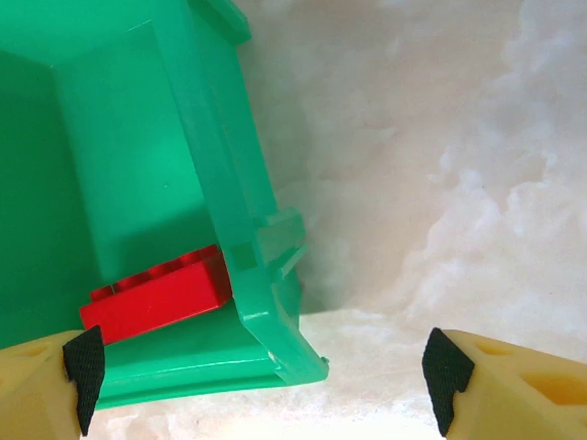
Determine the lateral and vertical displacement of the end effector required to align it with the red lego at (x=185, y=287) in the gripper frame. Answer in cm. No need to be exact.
3 to the left; 3 down
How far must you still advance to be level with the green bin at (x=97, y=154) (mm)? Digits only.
126
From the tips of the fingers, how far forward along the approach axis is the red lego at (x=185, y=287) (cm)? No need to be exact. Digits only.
6
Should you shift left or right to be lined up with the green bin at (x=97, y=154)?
left
